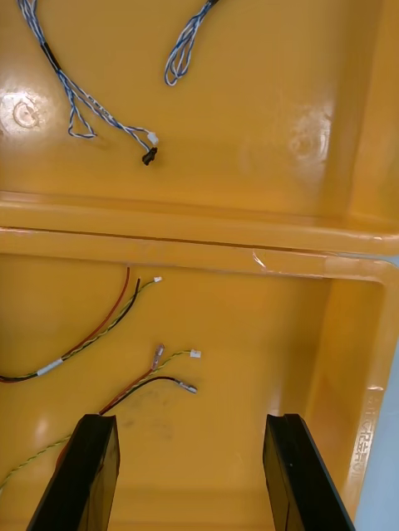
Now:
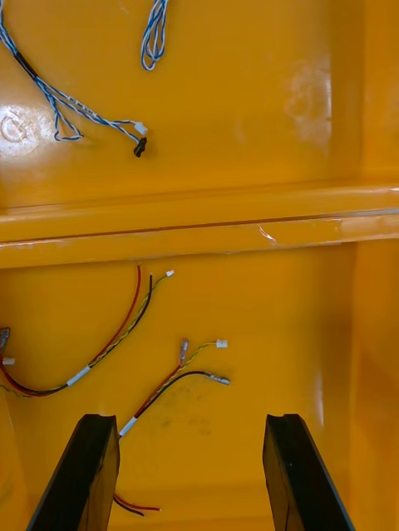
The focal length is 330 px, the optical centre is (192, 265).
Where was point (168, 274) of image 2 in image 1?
[155, 279]
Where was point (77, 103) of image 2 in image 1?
[95, 102]
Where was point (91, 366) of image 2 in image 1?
[64, 359]
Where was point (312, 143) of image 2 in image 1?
[308, 181]
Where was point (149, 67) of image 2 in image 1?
[170, 83]
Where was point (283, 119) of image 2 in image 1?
[285, 155]
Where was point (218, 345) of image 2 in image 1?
[191, 354]
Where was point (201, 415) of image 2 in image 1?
[164, 419]
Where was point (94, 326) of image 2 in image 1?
[74, 320]
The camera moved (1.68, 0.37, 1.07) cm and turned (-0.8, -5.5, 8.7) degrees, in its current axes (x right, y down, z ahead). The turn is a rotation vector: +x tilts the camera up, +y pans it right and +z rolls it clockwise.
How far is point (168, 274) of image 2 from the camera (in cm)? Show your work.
Same point in image 1: (155, 279)
Lens distortion: small
With the camera's turn undone = (155, 279) rotated by (0.8, 5.5, -8.7) degrees = (189, 277)
Shift in x = 189 - 168 = 21 px
Pixels from centre = 189 - 192 = -3 px
Depth = (focal length · move right - pixels from centre · move ahead) / shift = (330 · 1.68 - (-3) · 1.07) / 21 = (554.4 - (-3.21)) / 21 = 557.61 / 21 = 26.6 cm
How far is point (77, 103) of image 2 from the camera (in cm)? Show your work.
Same point in image 1: (95, 102)
Lens distortion: small
With the camera's turn undone = (95, 102) rotated by (0.8, 5.5, -8.7) degrees = (105, 115)
Shift in x = 105 - 77 = 28 px
Pixels from centre = 105 - 192 = -87 px
Depth = (focal length · move right - pixels from centre · move ahead) / shift = (330 · 1.68 - (-87) · 1.07) / 28 = (554.4 - (-93.09)) / 28 = 647.49 / 28 = 23.1 cm
